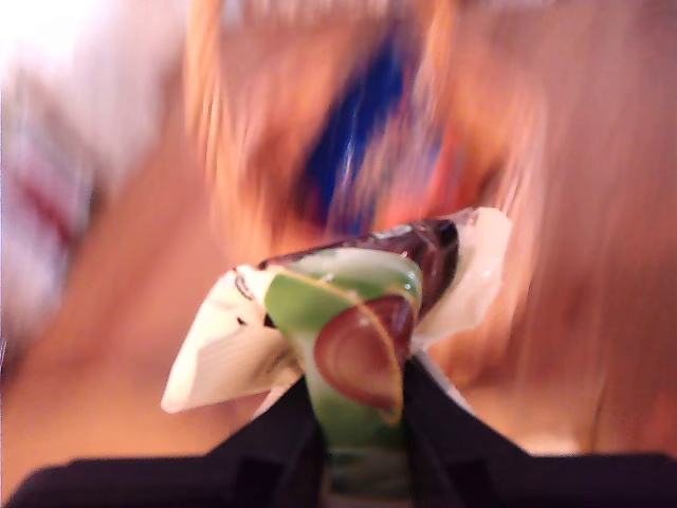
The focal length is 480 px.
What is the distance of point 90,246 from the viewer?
54.0 centimetres

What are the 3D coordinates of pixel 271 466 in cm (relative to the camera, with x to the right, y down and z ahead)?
(-1.1, 3.1, 7.3)

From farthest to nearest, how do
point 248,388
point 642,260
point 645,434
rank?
1. point 642,260
2. point 645,434
3. point 248,388

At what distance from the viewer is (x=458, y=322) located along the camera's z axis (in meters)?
0.131

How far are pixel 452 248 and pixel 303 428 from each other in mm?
61

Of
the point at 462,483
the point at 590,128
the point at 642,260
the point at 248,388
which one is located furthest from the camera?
the point at 590,128

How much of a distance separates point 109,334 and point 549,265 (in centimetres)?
39.1

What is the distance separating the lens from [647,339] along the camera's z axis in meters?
0.321

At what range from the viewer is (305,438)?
3.43 inches

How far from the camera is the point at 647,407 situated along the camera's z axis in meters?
0.296

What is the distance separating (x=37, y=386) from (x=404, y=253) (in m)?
0.446

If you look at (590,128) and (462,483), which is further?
(590,128)

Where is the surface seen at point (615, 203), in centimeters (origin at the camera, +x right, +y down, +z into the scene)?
(22.2, -4.6, 39.7)

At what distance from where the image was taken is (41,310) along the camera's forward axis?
1.525 ft

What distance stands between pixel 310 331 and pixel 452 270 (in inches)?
1.98

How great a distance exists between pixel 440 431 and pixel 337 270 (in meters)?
0.038

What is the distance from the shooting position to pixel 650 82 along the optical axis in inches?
18.80

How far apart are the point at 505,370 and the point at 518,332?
0.104 ft

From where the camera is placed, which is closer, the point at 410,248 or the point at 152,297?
the point at 410,248

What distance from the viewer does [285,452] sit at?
0.081m

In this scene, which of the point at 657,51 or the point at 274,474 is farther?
the point at 657,51

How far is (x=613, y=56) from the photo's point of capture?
0.515 m

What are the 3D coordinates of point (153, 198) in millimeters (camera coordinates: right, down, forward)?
(-226, -72, 566)
